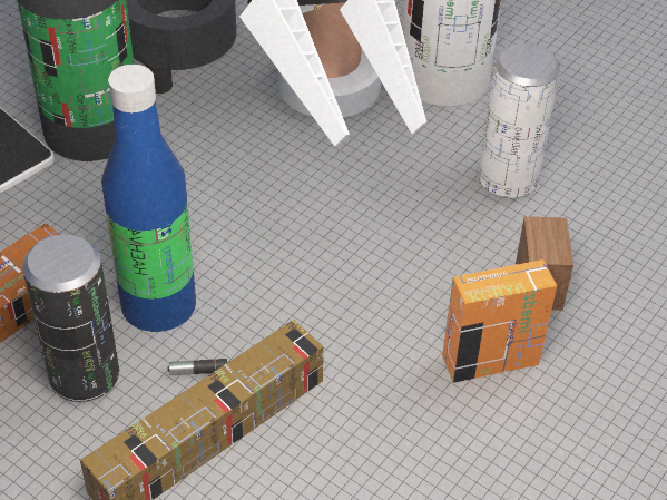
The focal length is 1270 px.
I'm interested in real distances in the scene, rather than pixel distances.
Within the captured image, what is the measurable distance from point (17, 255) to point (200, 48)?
0.308 meters

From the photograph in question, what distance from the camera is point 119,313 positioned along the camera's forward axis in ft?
3.314

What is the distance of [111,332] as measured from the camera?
3.036ft

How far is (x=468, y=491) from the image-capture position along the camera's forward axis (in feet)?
2.972

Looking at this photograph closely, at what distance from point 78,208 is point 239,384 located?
10.53 inches

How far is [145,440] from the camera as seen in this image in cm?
87.7

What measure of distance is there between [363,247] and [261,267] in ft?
0.289

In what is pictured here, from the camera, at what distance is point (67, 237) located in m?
0.882

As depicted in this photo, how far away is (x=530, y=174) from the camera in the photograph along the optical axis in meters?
1.086

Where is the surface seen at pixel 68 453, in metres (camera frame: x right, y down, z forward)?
(-0.191, 0.147, 0.920)

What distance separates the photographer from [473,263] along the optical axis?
1.055 metres

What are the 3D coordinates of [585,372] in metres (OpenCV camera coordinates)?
(0.194, 0.094, 0.980)

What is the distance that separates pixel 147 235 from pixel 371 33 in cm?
21.8

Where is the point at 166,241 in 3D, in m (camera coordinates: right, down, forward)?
(-0.122, -0.006, 0.928)

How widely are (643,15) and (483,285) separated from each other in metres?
0.505

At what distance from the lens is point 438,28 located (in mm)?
1125

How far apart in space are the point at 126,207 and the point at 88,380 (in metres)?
0.133

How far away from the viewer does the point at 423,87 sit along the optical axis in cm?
118.0
